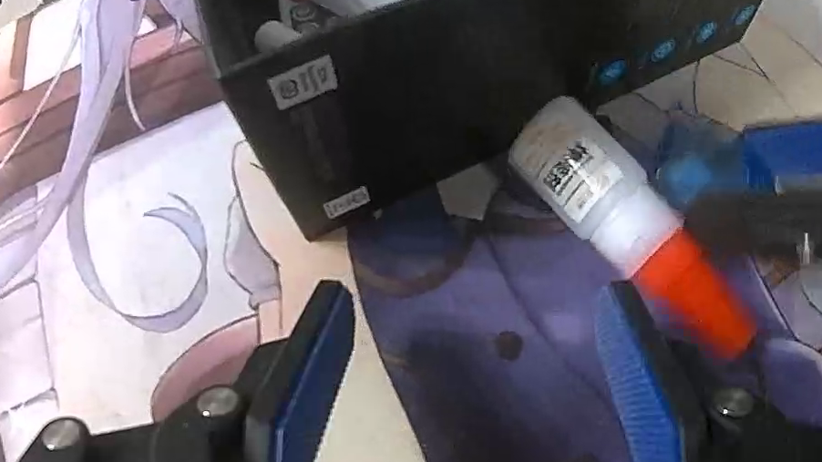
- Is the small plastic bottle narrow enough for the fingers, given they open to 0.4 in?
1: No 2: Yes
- 1
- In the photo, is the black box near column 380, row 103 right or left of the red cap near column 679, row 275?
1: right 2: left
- 2
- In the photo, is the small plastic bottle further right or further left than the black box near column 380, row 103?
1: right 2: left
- 1
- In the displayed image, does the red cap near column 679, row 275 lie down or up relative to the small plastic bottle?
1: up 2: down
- 2
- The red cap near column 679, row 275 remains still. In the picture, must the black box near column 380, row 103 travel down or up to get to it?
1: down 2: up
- 1
